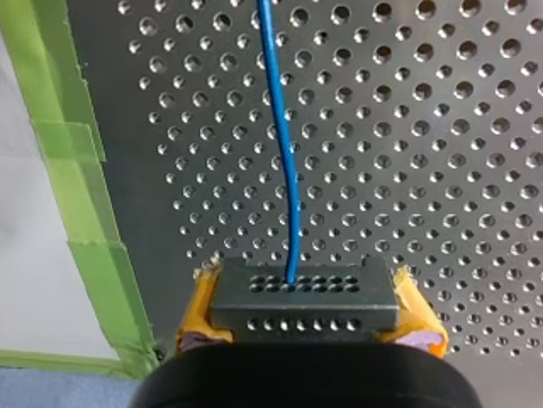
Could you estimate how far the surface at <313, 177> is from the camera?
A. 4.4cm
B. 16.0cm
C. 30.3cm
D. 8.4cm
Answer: C
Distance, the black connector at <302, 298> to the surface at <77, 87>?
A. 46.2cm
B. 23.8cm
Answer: B
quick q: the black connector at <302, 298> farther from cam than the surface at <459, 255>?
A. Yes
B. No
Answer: B
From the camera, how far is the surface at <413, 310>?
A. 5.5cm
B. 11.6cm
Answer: B
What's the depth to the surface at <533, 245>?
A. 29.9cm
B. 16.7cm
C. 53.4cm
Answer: A
